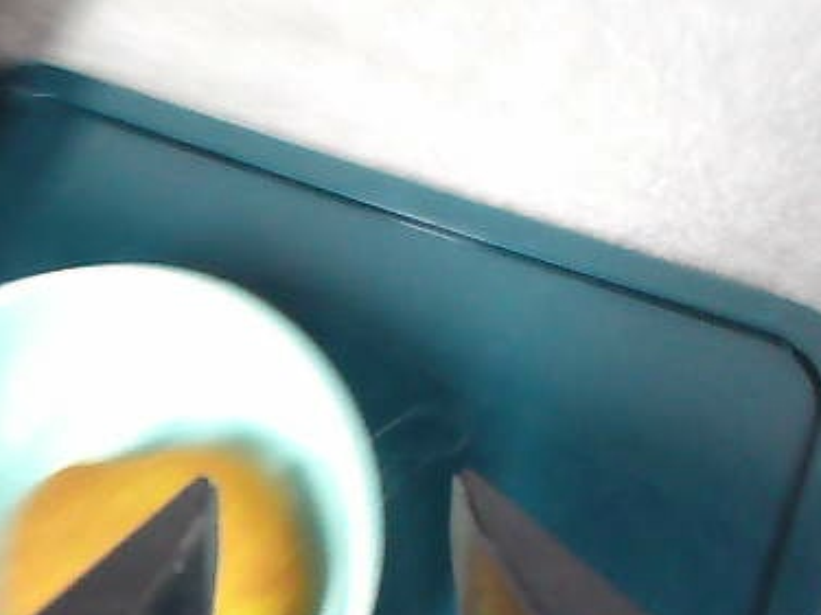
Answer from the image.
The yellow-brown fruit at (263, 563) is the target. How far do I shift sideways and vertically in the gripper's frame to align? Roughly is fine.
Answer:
0.02 meters left; 0.06 meters down
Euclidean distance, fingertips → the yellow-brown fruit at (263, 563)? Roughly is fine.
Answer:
approx. 0.10 meters
